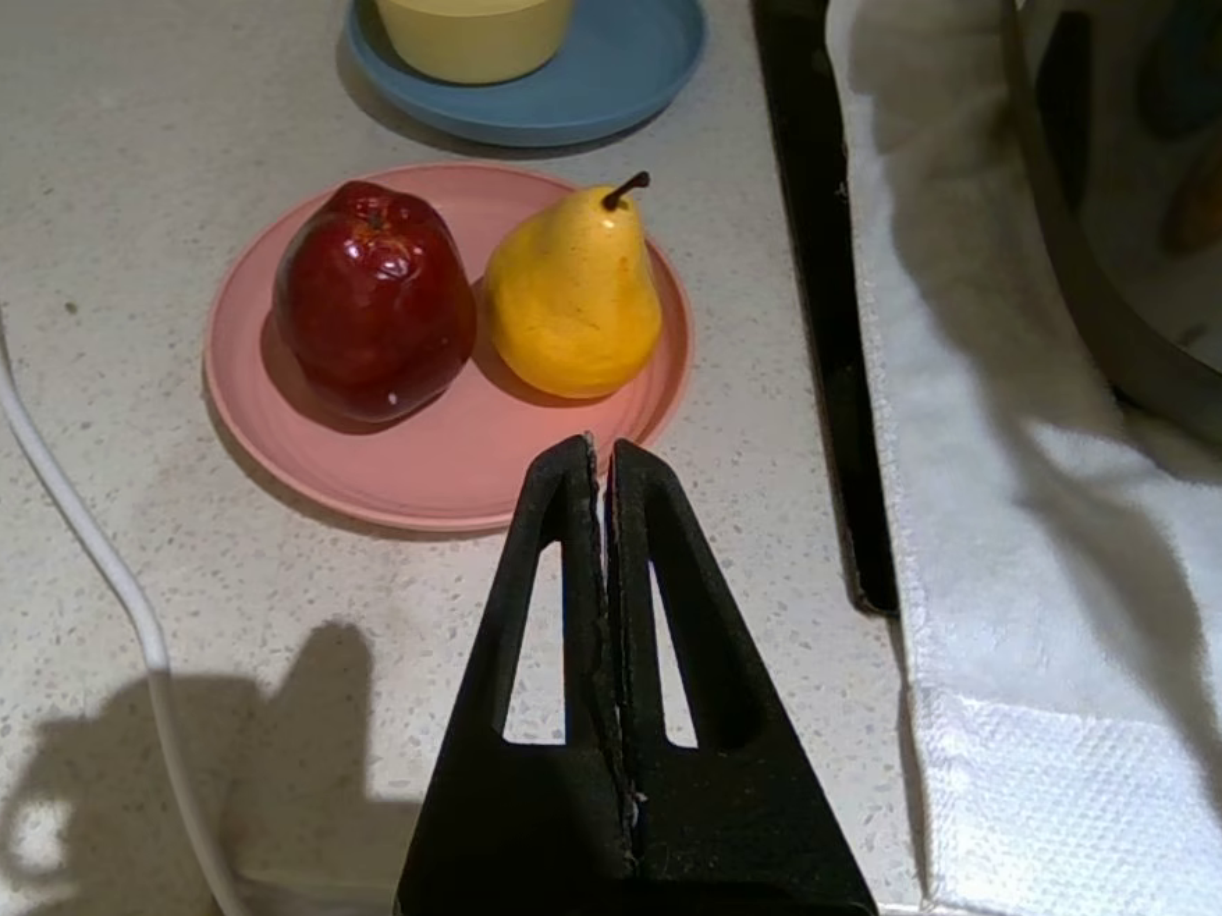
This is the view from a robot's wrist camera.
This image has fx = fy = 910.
The distance between the lens and the plate is 35.8 centimeters.
The distance between the lens and the apple is 31.4 centimeters.
In reality, the apple is 7.7 centimeters wide.
